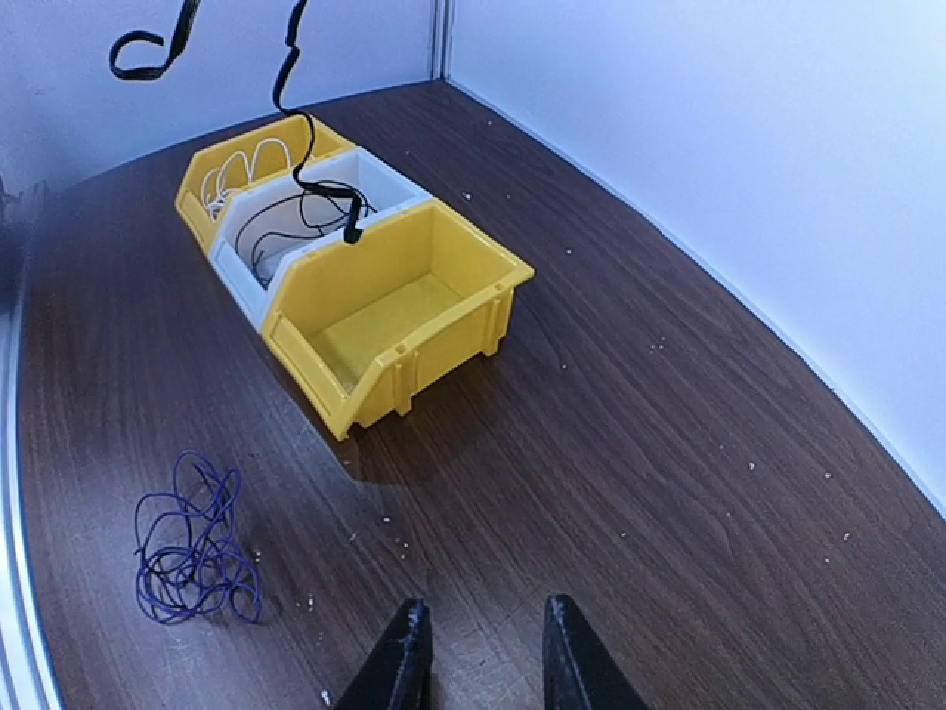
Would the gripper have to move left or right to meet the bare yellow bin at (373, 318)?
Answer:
left
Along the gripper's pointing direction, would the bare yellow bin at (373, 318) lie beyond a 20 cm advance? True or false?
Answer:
true
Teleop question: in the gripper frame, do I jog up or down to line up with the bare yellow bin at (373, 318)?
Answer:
down
